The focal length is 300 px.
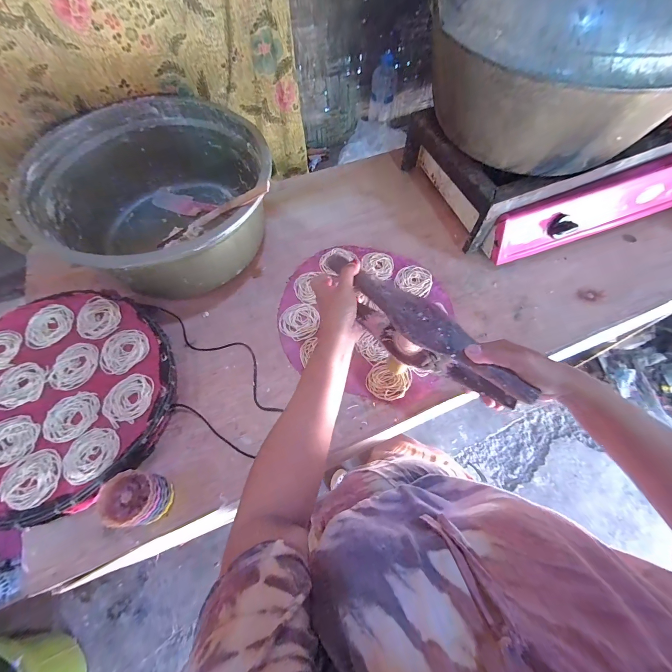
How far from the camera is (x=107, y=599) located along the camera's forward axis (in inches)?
46.42

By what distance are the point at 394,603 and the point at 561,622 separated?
0.105 meters

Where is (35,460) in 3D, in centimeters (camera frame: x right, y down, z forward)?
(-43.0, 17.8, 43.1)

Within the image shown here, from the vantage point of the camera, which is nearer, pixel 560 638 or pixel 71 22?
pixel 560 638

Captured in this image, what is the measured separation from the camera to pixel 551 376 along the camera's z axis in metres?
0.345

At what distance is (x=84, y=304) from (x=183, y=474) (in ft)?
1.183

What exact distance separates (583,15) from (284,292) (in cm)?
56.6

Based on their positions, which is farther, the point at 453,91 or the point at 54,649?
the point at 54,649

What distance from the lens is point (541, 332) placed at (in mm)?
601

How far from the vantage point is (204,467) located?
474mm

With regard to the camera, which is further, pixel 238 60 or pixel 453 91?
pixel 238 60

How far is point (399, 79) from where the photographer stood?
0.878m

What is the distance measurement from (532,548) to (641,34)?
1.917 ft

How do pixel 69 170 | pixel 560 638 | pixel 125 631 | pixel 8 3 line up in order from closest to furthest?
pixel 560 638 < pixel 8 3 < pixel 69 170 < pixel 125 631

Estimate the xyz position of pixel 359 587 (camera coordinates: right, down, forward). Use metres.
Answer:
(0.018, 0.194, 0.233)

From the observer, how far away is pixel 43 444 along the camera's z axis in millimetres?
445

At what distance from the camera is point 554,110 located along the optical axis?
0.424m

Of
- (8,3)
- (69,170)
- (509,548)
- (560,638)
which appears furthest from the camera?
(69,170)

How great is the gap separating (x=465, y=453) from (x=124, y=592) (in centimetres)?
151.7

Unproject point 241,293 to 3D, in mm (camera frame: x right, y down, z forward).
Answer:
(-196, -89, 625)

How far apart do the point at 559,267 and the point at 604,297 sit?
4.12 inches

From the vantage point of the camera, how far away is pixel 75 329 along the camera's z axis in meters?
0.531

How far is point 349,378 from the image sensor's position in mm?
542
